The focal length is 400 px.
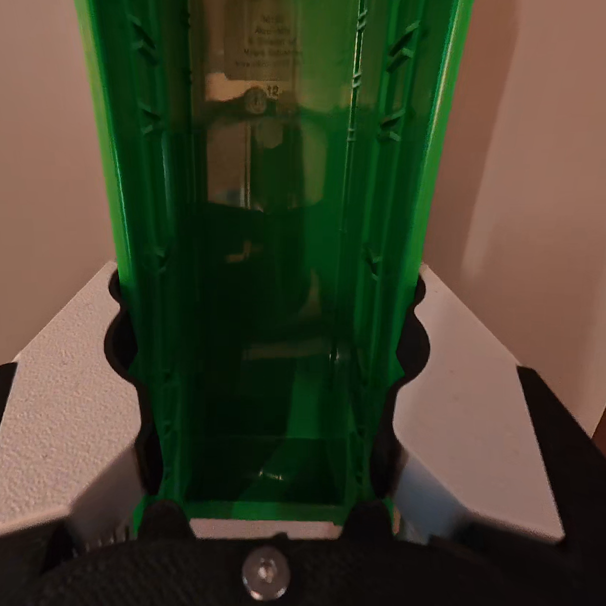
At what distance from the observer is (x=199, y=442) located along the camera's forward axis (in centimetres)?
20.8

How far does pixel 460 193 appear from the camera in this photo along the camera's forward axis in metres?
0.206

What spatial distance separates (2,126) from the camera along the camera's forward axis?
21.4cm

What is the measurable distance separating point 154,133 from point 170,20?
0.050m

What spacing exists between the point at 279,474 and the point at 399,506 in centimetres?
14.1

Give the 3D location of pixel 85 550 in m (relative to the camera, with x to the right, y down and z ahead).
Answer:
(-0.035, 0.039, 0.062)

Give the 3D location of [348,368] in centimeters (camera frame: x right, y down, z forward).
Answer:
(1.9, 3.0, 18.7)

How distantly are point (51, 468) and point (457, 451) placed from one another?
0.068m

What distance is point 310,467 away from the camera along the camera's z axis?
210 millimetres

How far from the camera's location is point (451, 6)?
9.9cm

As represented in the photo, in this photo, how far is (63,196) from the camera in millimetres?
225

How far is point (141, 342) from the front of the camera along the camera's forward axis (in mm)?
124

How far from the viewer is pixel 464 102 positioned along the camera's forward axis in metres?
0.191

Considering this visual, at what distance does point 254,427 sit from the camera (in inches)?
8.82

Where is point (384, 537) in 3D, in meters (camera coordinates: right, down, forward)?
(0.011, 0.033, 0.059)
